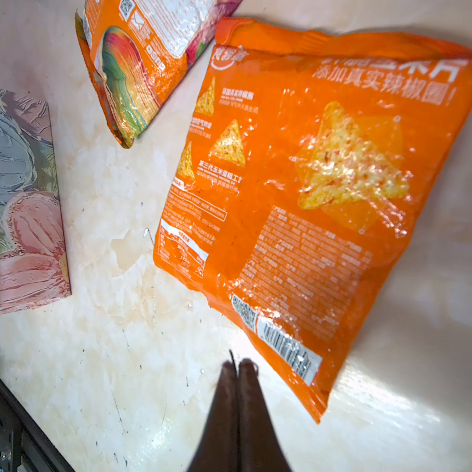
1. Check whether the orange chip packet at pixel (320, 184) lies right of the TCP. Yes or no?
Yes
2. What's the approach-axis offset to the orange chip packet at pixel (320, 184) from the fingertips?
4.5 cm
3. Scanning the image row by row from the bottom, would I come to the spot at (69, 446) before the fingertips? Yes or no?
Yes
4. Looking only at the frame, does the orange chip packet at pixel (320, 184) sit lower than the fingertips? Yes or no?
No
